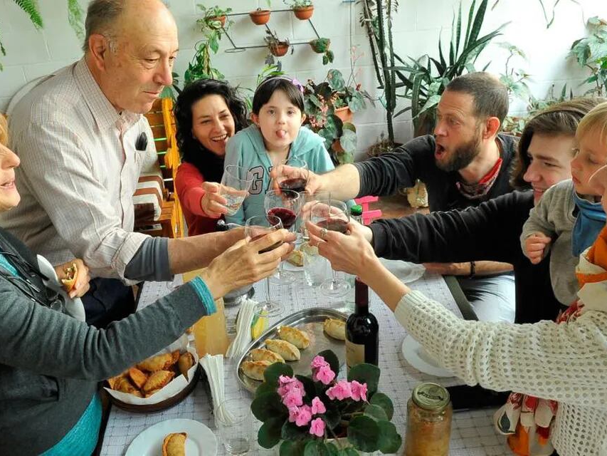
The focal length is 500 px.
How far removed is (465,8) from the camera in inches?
157

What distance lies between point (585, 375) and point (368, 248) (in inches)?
23.1

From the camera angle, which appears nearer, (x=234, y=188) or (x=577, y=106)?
(x=577, y=106)

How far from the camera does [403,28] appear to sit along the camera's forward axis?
4.02 m

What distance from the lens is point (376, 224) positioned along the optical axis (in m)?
1.69

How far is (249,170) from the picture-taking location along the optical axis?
7.67ft

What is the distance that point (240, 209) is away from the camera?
235 cm

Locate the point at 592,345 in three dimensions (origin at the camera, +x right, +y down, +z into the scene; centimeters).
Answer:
(50, 20, 87)

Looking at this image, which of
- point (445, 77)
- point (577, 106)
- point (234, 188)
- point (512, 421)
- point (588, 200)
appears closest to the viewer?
point (512, 421)

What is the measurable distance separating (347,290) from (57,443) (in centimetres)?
90

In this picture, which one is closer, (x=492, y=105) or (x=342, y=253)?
(x=342, y=253)

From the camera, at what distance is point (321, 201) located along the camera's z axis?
1.53 m

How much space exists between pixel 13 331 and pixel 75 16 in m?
3.04

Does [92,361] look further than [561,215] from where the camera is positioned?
No

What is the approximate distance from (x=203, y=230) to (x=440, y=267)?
43.8 inches

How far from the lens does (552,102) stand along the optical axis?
4.12 m

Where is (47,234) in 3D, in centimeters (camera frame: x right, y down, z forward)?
(-89, 2, 174)

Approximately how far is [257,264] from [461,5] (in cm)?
348

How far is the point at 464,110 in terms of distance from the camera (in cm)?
214

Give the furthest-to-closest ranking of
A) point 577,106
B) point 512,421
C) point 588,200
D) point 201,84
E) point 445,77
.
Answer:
point 445,77, point 201,84, point 577,106, point 588,200, point 512,421

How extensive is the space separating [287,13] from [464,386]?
3.41 metres

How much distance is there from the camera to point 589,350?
0.87 meters

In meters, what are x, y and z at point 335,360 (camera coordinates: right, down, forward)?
(0.06, 0.27, 1.02)
